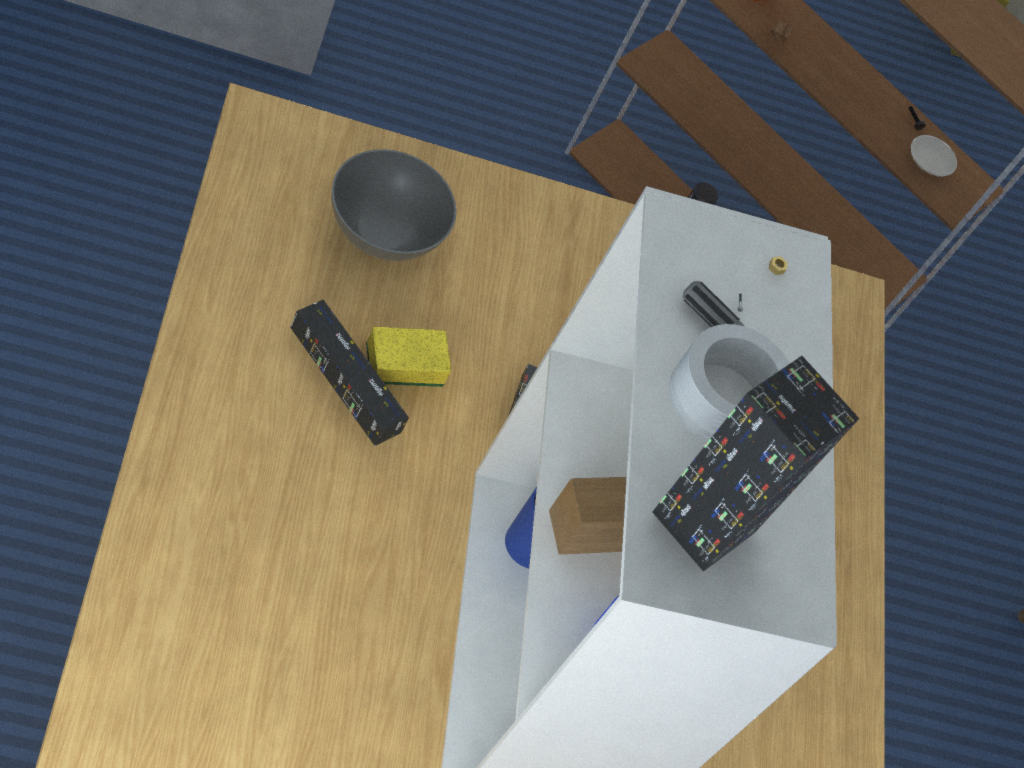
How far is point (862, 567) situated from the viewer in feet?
7.812

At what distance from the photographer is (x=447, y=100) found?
11.979 ft

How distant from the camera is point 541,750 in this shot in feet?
5.965

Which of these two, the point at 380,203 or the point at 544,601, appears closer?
the point at 544,601

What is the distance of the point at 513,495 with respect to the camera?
2.266 metres

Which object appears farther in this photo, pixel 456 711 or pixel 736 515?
pixel 456 711

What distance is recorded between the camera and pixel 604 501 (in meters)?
1.852

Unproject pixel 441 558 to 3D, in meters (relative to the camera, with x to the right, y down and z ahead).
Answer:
(-0.086, 0.213, 2.195)

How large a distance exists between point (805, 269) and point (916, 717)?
5.411 feet

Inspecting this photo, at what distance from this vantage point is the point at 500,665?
213.6cm

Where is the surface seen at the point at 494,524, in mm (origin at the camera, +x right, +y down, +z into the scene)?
(-22, 174, 2235)

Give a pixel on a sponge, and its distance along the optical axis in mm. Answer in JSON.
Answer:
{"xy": [409, 356], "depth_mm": 2287}

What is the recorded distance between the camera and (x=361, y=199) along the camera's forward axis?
243.3 centimetres

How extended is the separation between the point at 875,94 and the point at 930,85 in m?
0.993

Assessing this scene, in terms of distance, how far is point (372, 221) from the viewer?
2.427 metres

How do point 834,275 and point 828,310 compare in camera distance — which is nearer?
point 828,310

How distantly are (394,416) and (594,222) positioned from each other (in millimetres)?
494

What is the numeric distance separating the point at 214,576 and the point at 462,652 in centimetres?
30.4
